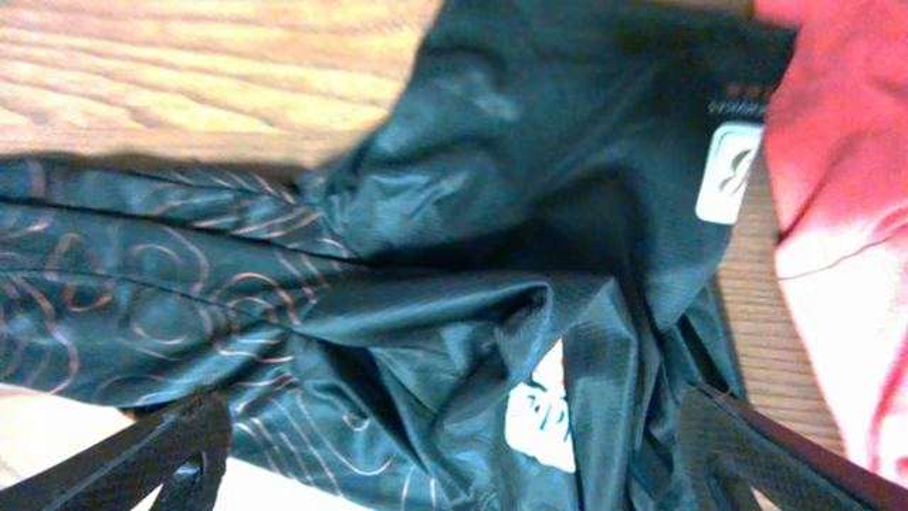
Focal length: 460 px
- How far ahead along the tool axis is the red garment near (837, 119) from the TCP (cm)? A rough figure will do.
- Close to 12 cm.
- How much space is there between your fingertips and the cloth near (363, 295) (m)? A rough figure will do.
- The gap is 0.15 m.
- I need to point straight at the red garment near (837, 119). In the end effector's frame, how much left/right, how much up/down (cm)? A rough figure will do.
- It's 15 cm right and 4 cm up.
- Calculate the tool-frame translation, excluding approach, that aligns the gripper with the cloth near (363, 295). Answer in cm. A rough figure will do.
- It's 4 cm left and 5 cm down.
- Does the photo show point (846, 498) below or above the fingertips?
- Point (846, 498) appears below the fingertips in the photo.
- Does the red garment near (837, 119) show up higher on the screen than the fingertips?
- Yes.
